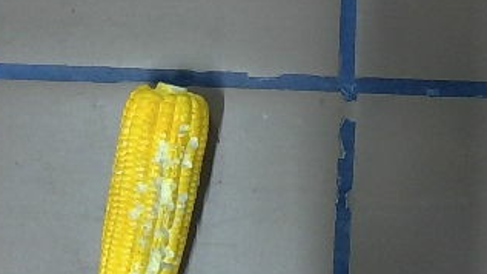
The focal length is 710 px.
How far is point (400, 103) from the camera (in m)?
0.44
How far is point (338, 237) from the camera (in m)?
0.45
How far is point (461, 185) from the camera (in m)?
0.44
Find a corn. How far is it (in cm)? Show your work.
Pixel: (166, 119)
Edge pixels: (104, 225), (184, 239)
Size in pixels = √((184 − 104)² + (239 − 225)²) = 81 px
Real size ≈ 4.7 cm
Distance = focal length × real size ÷ size in pixels = 710 × 4.7 ÷ 81 = 41.2 cm
